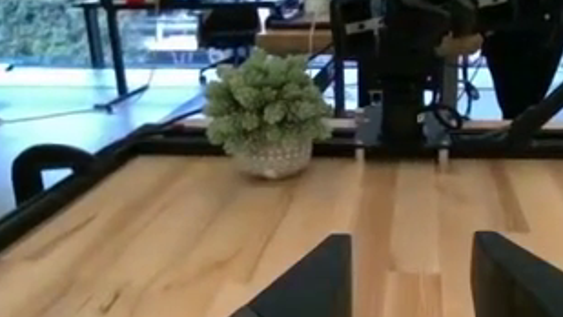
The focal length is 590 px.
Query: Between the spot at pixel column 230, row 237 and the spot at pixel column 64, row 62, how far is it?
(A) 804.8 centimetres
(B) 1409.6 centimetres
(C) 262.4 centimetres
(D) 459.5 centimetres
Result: D
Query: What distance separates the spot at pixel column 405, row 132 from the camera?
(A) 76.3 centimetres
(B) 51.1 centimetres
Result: A
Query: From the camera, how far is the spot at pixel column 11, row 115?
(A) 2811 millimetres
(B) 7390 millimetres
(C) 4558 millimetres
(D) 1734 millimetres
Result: C
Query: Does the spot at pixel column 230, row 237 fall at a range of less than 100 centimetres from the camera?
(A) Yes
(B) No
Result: A
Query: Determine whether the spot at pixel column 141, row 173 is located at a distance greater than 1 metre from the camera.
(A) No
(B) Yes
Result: A
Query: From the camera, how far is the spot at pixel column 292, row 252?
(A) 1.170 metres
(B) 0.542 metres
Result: B
